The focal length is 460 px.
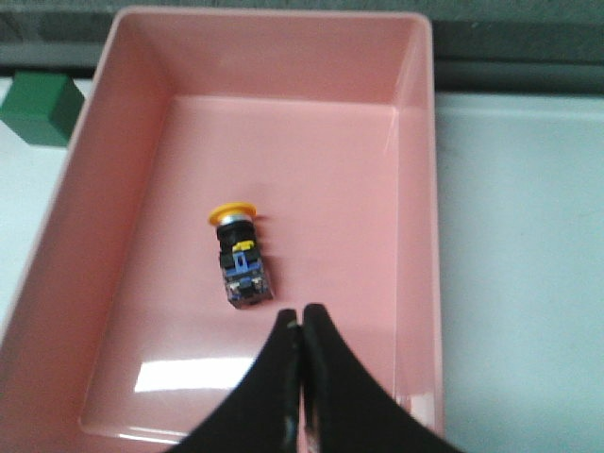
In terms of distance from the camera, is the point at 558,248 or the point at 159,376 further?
the point at 558,248

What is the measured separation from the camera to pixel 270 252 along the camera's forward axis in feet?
1.218

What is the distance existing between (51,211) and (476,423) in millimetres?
311

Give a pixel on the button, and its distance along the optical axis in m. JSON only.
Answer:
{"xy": [240, 258], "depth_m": 0.333}

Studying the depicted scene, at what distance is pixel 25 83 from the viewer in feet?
1.323

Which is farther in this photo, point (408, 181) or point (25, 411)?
point (408, 181)

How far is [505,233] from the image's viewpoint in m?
0.378

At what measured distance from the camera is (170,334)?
1.135ft

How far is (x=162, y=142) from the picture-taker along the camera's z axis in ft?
1.389

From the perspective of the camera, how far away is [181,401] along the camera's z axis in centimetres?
32.4

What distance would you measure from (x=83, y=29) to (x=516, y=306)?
0.417 metres

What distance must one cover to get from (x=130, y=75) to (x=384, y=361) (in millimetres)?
292

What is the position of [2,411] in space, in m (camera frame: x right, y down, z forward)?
(-0.168, 0.108, 0.257)

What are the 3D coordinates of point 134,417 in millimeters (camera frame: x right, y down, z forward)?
(-118, 138, 320)

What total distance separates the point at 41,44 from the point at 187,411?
33.7 centimetres

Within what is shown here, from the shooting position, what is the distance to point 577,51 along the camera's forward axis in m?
0.366

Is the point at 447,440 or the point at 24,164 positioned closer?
the point at 447,440

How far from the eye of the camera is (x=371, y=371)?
0.327 m
